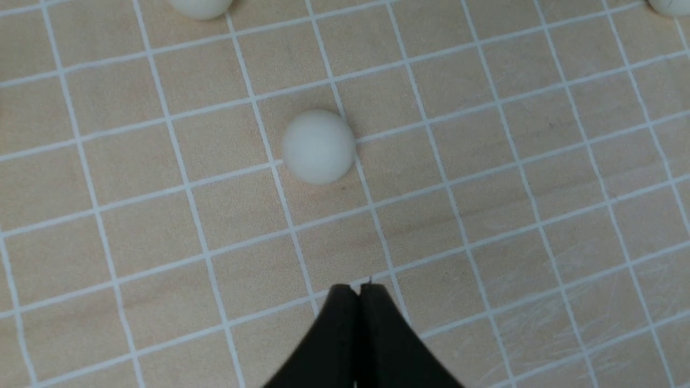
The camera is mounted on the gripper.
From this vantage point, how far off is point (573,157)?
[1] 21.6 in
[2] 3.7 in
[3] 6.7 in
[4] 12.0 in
[4] 12.0 in
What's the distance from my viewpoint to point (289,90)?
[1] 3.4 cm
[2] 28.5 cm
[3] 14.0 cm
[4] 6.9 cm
[2] 28.5 cm
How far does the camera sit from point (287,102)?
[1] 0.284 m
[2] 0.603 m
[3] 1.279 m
[1] 0.284 m
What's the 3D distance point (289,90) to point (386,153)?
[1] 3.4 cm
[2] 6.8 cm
[2] 6.8 cm
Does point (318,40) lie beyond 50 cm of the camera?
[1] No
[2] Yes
[1] No
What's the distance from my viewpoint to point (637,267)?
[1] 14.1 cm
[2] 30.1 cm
[2] 30.1 cm
